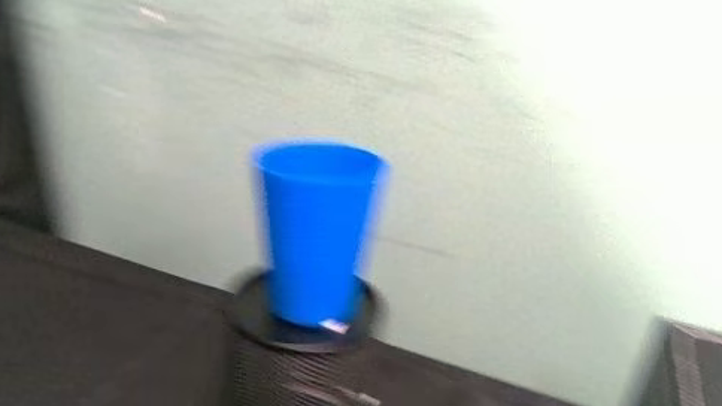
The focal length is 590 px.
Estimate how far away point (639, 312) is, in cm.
60.0
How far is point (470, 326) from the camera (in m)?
0.70
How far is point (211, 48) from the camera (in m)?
0.73
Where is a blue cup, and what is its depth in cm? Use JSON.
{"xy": [319, 185], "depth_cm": 25.6}
